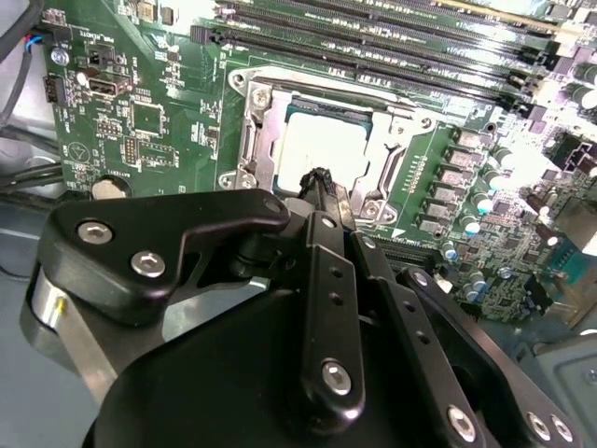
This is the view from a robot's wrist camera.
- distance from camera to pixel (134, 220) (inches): 3.2
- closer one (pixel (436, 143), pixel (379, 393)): pixel (379, 393)
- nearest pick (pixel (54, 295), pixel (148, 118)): pixel (54, 295)
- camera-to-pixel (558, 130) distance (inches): 7.2
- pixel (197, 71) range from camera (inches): 7.1
